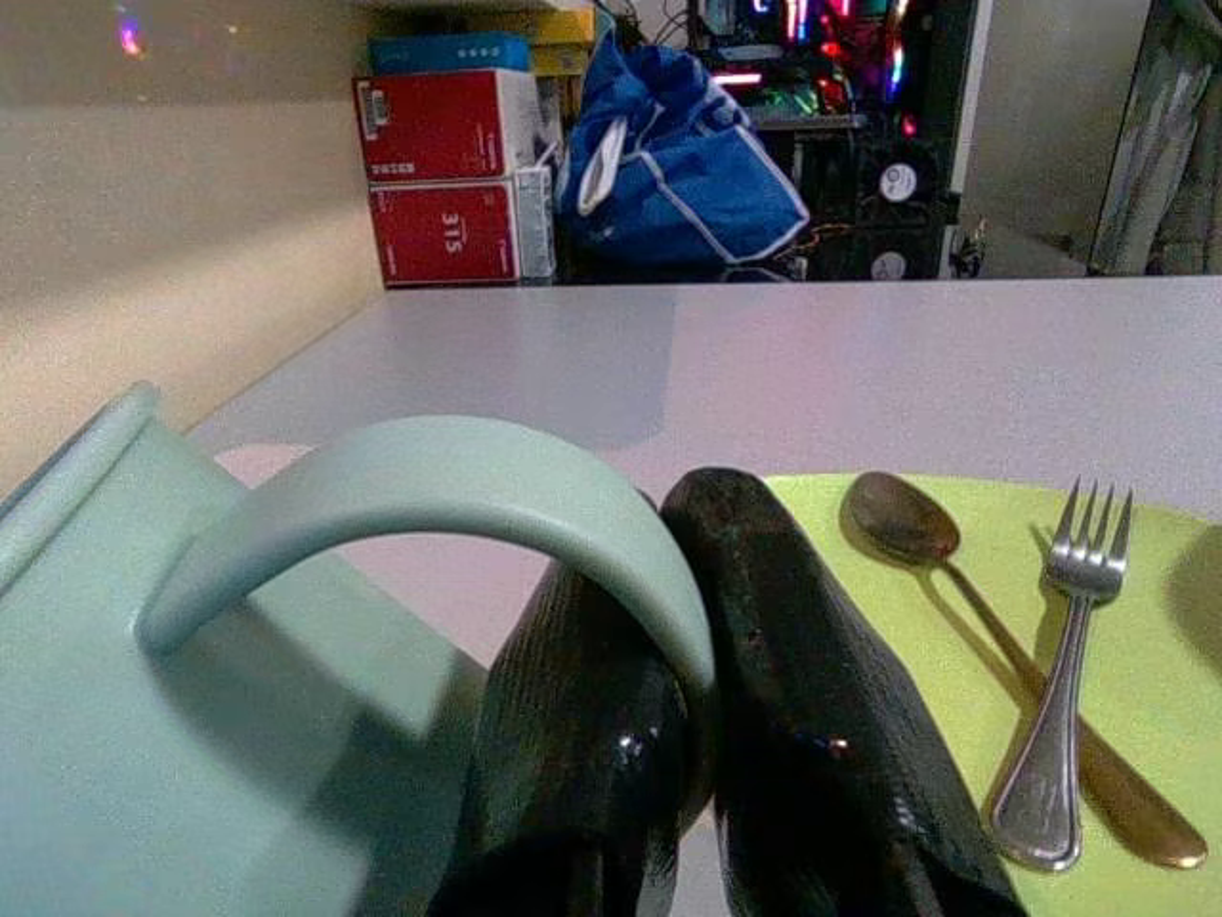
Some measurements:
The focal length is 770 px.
Q1. how wide would u say the blue bag is
In inches, please. Format: JSON
A1. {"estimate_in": 10.5}

Q2. the depth at the fork, in inches? Format: JSON
A2. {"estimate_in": 8.7}

Q3. The fork and the spoon: distance, in inches? Format: JSON
A3. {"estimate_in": 2.6}

